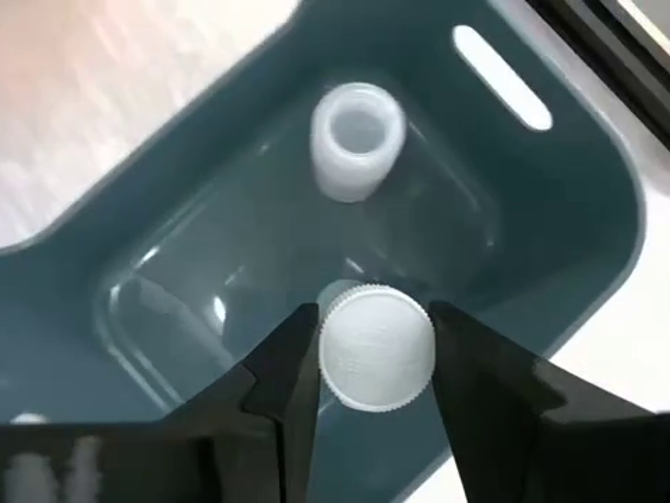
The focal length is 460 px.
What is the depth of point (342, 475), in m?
0.175
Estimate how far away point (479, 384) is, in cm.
7.7
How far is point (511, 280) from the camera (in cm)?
19.8
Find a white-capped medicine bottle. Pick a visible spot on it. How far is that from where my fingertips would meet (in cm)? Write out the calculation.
Where the fingertips would meet: pixel (382, 329), depth ≈ 10.9 cm
White-capped medicine bottle: pixel (376, 350), depth ≈ 8.9 cm
Forward = object depth - fingertip depth = 8.9 - 10.9 = -2.0 cm
Right of the fingertips ≈ -0.3 cm
Down from the fingertips ≈ 0.1 cm
Distance = √(forward² + right² + down²) = √((-2.0)² + (-0.3)² + 0.1²) = 2.0 cm
